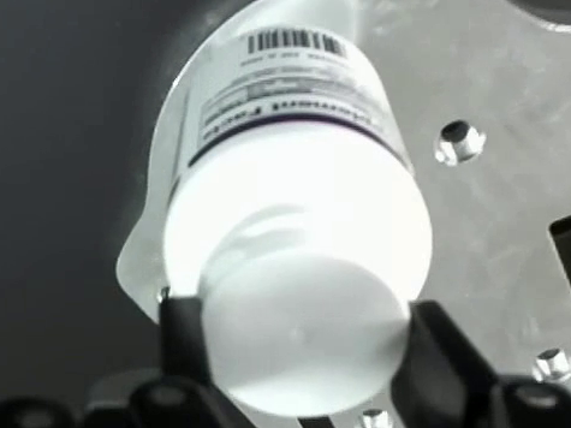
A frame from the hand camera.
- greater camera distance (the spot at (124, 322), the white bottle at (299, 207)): The spot at (124, 322)
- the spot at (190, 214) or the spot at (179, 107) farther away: The spot at (179, 107)
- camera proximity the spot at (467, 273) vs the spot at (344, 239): The spot at (344, 239)
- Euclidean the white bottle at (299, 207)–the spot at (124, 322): 207 millimetres
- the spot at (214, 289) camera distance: 160 millimetres
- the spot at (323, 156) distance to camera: 169 millimetres
